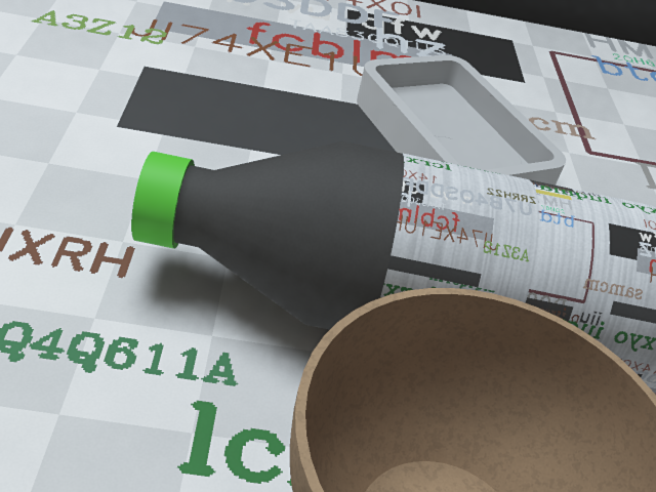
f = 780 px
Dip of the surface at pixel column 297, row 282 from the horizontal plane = 86°
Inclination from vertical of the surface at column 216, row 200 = 46°
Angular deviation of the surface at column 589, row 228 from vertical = 73°
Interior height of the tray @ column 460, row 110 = 1.4cm
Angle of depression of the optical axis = 40°
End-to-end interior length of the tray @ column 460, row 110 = 8.7cm
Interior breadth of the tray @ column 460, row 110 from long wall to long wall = 4.9cm
